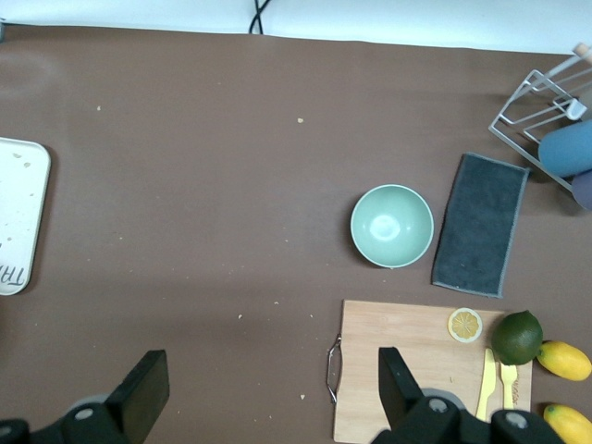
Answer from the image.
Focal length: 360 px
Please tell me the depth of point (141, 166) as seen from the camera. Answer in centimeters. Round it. about 62cm
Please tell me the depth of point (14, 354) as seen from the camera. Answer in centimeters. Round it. about 60cm
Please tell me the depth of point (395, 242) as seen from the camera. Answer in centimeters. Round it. about 61cm
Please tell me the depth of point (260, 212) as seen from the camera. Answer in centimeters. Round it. about 62cm
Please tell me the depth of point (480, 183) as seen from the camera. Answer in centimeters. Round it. about 62cm
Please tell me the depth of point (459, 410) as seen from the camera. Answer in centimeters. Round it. about 10cm
